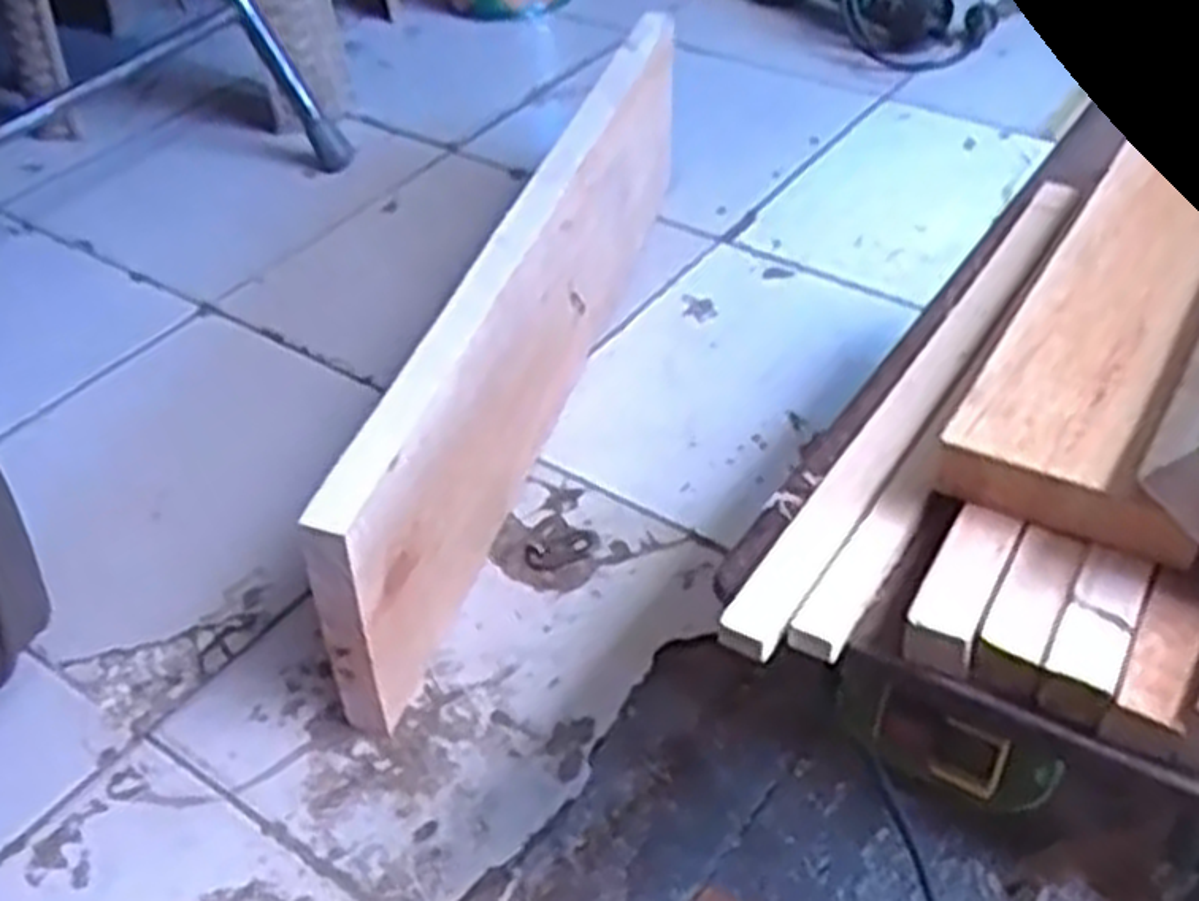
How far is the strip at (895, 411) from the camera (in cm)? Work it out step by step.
Opposite edges: (1076, 189), (730, 649)
Physical span ≈ 23.8 cm
Span in pixels = √((1076 − 730)² + (649 − 189)²) = 576 px
Focal length ≈ 1230 px
Depth = focal length × physical span / span in pixels = 1230 × 23.8 / 576 = 50.8 cm
